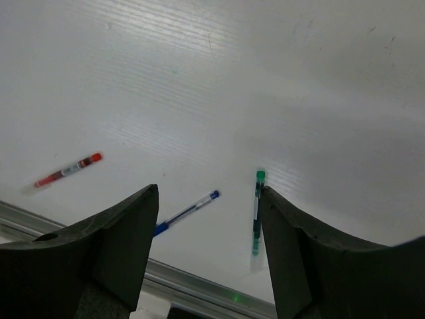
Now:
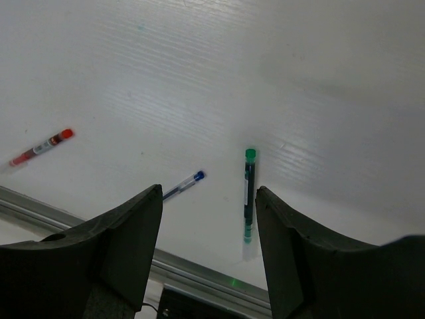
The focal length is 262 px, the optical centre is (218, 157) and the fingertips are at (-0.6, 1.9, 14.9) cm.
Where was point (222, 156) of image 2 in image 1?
[236, 177]
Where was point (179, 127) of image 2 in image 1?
[199, 152]
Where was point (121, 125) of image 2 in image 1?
[148, 150]
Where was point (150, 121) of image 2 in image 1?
[174, 147]
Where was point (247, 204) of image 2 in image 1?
[257, 219]
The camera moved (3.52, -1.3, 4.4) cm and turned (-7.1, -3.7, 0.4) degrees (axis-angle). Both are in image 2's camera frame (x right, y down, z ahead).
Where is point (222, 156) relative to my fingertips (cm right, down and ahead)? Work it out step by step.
Same point in image 1: (236, 177)
Lens distortion: small
With the camera's turn undone = (236, 177) rotated by (7.1, 3.7, -0.4) degrees = (253, 144)
Disparity in x = 253 - 222 = 31 px
Pixels from centre = 253 - 218 = 35 px
Depth = (focal length × move right - pixels from centre × move ahead) / disparity = (262 × 3.52 - 35 × 4.4) / 31 = (922.24 - 154) / 31 = 768.24 / 31 = 24.8 cm
Right of the camera = (x - centre x) × depth / focal length = (222 - 218) × 24.8 / 262 = 0.4 cm
Down from the camera = (y - centre y) × depth / focal length = (156 - 157) × 24.8 / 262 = -0.1 cm
From the fingertips = (right, down, depth) - fingertips = (0.4, -0.1, 24.8) - (-0.6, 1.9, 14.9) = (1.0, -2.0, 9.9) cm
Between the fingers? no
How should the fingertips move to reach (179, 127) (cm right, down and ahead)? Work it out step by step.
Same point in image 1: (199, 152)
Lens distortion: small
With the camera's turn undone = (199, 152) rotated by (7.1, 3.7, -0.4) degrees = (216, 119)
Disparity in x = 216 - 179 = 37 px
Pixels from centre = 216 - 218 = -2 px
Depth = (focal length × move right - pixels from centre × move ahead) / disparity = (262 × 3.52 - (-2) × 4.4) / 37 = (922.24 - (-8.8)) / 37 = 931.04 / 37 = 25.2 cm
Right of the camera = (x - centre x) × depth / focal length = (179 - 218) × 25.2 / 262 = -3.8 cm
Down from the camera = (y - centre y) × depth / focal length = (127 - 157) × 25.2 / 262 = -2.9 cm
From the fingertips = (right, down, depth) - fingertips = (-3.8, -2.9, 25.2) - (-0.6, 1.9, 14.9) = (-3.2, -4.8, 10.3) cm
Between the fingers? no
